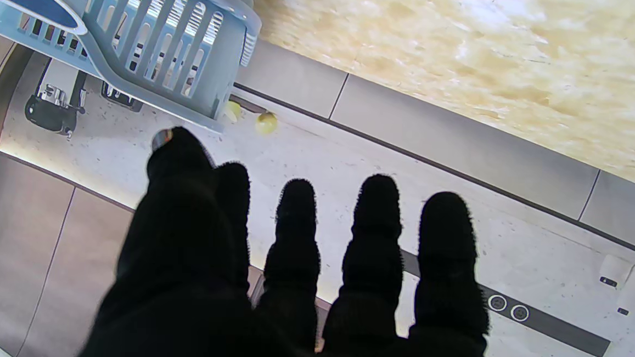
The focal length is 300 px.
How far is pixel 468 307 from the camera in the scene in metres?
0.103

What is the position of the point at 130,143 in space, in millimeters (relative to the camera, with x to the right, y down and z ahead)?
(-394, -74, 607)

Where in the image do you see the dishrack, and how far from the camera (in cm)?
(172, 44), 31.5 cm

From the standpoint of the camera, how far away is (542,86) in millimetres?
359

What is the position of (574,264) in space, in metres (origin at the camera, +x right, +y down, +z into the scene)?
(0.470, 0.158, 0.573)

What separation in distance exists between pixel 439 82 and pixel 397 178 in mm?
190

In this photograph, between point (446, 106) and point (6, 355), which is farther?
point (6, 355)

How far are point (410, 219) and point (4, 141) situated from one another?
2.895ft

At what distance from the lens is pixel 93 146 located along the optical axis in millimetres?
608

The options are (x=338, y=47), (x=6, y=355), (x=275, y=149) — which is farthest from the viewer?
(x=6, y=355)

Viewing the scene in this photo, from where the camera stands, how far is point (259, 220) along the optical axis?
599 mm

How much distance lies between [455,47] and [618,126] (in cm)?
21.7

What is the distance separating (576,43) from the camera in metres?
0.272

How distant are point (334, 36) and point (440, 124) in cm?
26.2

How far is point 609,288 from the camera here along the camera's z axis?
1.880ft

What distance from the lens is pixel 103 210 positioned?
62.1cm

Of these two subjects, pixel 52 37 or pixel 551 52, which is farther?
pixel 52 37

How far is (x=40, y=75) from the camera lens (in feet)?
1.959
